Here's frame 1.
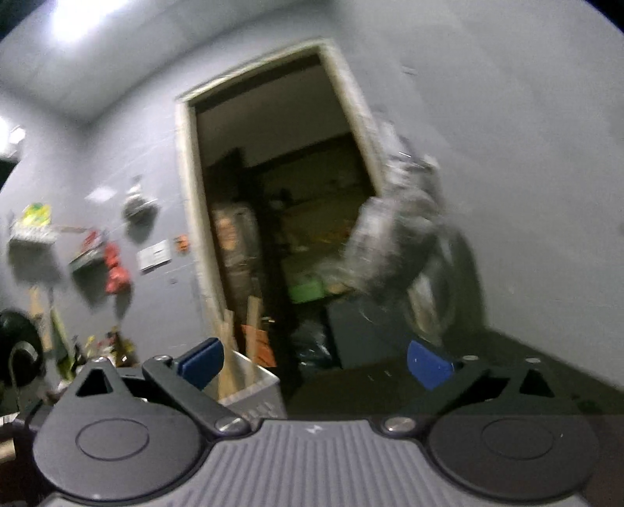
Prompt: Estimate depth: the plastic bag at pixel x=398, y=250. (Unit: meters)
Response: about 0.619 m

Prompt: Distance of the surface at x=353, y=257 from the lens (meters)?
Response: about 0.712 m

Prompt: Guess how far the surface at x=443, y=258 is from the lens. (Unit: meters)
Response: about 0.801 m

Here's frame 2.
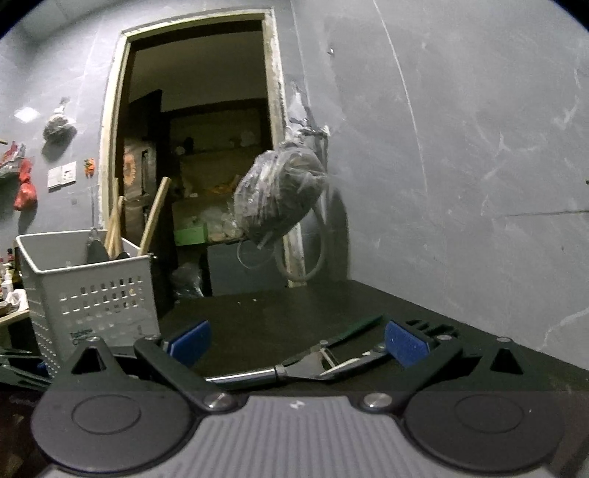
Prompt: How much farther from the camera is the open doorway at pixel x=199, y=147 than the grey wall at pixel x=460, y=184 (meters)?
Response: about 1.807 m

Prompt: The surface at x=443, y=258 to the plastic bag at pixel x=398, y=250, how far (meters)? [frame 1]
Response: about 0.269 m

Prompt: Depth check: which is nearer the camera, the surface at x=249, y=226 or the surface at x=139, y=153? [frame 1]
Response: the surface at x=139, y=153

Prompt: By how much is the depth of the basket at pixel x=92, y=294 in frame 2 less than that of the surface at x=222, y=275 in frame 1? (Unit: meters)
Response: 0.957 m

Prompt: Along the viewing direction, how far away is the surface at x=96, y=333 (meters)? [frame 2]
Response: about 0.162 m

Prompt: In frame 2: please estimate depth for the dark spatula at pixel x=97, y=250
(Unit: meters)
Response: about 0.204 m

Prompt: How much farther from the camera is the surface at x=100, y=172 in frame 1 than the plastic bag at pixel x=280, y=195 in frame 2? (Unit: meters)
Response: 0.511 m

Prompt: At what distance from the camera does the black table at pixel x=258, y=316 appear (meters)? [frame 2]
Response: about 0.491 m

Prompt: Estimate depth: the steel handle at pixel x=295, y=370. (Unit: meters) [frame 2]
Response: about 0.261 m

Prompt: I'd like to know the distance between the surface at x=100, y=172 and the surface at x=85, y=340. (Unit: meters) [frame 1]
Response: about 0.880 m

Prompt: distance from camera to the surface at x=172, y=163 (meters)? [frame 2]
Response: about 2.038 m

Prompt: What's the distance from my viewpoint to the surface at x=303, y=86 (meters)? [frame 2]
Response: about 0.954 m

